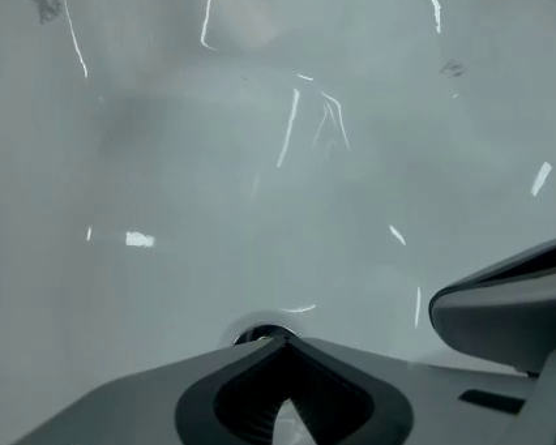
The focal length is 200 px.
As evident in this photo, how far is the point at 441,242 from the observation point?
0.214 m

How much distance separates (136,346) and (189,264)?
8.0cm

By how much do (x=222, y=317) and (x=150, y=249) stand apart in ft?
0.286

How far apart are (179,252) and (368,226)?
22.5 cm

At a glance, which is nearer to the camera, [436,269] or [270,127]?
[436,269]

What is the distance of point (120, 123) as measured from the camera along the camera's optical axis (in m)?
0.220

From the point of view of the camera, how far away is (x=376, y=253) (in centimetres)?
22.6

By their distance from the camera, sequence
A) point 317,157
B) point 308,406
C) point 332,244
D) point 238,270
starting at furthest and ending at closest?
point 317,157, point 332,244, point 238,270, point 308,406

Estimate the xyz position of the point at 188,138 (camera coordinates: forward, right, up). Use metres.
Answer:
(0.243, -0.118, 0.113)

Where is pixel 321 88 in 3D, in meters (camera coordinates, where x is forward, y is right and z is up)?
(0.439, 0.105, 0.335)

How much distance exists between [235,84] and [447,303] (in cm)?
48.0

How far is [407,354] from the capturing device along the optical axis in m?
0.160

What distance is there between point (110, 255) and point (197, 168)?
13.1 centimetres

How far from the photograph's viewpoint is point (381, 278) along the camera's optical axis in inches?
8.21

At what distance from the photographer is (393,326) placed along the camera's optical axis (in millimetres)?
176

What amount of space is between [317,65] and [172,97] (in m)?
0.390

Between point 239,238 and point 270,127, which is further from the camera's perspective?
point 270,127

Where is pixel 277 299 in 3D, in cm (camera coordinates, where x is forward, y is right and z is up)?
(16.8, -0.1, -6.9)

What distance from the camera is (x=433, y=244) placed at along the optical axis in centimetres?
21.6

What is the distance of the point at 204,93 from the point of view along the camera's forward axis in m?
0.320

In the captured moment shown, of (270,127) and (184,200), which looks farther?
(270,127)

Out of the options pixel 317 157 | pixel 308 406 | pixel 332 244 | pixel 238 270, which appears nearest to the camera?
pixel 308 406

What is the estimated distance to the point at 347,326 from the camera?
0.561 ft
